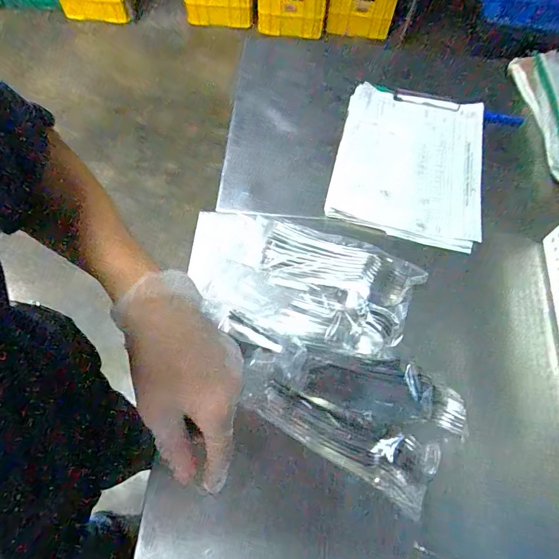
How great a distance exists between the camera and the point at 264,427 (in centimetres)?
44.8

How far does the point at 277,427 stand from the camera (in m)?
0.447

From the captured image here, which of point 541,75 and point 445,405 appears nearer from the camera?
point 445,405

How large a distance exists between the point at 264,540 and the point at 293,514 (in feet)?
0.133

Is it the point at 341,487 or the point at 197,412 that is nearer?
the point at 197,412

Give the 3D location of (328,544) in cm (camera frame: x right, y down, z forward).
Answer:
(5.3, 28.5, 41.1)

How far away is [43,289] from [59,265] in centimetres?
4.5

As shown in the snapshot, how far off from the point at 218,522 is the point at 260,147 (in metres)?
0.548

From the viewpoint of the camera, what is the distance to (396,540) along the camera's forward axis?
1.328 ft

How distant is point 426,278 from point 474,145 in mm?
278

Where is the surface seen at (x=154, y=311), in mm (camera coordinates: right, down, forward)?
(-88, 23, 268)

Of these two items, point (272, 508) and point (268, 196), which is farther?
point (268, 196)

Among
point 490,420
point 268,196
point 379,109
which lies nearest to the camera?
point 490,420

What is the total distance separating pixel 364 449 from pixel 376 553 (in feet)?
0.335

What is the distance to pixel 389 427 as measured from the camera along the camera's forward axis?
0.433m

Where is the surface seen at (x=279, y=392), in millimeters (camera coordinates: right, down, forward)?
(0, 134, 452)

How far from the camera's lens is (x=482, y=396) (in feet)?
1.551

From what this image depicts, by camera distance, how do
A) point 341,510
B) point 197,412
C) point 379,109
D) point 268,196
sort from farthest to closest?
point 379,109
point 268,196
point 341,510
point 197,412

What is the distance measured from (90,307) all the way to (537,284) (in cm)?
67.9

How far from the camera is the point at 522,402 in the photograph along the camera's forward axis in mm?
484

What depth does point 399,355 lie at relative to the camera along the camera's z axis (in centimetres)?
47.3

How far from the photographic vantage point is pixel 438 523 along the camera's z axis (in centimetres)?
41.3

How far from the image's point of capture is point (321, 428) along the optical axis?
442mm
